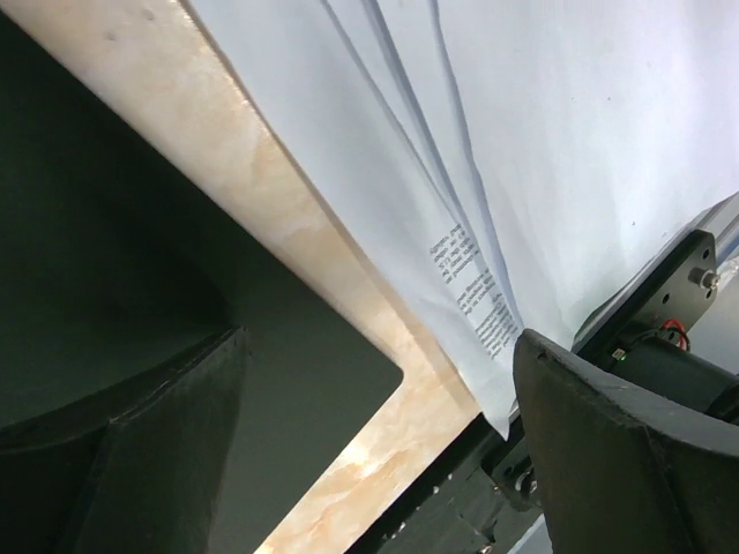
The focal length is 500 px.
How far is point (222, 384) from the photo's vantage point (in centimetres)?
12.6

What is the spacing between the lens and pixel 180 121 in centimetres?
13.0

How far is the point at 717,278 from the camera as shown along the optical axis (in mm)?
321

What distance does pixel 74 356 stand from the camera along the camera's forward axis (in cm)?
13.8

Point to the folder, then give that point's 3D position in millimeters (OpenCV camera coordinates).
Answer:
[618, 115], at (112, -73, 222)

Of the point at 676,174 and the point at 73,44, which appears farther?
the point at 676,174

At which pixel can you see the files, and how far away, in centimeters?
(572, 139), 21.2 centimeters

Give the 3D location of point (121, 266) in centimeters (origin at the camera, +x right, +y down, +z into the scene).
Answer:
(-6.7, -0.3, 13.5)

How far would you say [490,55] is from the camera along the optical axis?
0.565 feet

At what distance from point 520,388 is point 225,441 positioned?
82 mm

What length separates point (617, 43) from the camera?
203 mm

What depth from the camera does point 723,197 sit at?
0.30 meters

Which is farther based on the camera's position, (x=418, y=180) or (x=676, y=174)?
(x=676, y=174)

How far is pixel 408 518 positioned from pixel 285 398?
121mm

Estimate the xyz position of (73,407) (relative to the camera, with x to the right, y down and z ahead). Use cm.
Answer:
(-5.2, 2.3, 8.8)

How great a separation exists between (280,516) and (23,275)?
0.14 meters

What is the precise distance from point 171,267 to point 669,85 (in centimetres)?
23.6

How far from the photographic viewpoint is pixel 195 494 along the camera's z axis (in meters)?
0.11

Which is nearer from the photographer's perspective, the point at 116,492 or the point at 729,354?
the point at 116,492
